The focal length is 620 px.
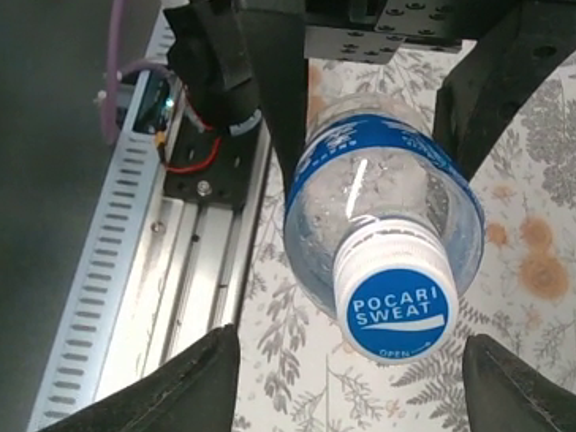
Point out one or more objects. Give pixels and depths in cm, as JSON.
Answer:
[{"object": "blue-and-white printed cap", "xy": [394, 307], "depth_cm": 14.4}]

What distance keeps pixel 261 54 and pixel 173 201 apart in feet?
1.161

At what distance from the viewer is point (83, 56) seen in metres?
0.618

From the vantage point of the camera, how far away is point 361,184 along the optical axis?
0.582 ft

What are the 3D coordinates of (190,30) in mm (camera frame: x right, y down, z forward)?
(-68, -131, 464)

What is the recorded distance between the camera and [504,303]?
0.514 m

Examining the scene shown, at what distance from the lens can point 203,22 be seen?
0.450 metres

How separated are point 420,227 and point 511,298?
39.9 centimetres

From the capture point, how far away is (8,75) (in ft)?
1.981

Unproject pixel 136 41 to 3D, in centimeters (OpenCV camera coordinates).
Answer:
(-14.3, -16.6, 63.0)

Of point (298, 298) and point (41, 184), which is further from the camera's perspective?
point (41, 184)

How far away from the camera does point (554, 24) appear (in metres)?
0.186

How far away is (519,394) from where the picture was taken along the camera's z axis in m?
0.097

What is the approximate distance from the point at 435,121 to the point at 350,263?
0.148 meters

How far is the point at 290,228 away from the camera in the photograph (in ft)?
0.630

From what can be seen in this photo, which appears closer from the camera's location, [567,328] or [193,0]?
[193,0]

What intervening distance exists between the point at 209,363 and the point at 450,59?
579mm

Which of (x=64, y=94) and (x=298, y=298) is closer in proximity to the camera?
(x=298, y=298)
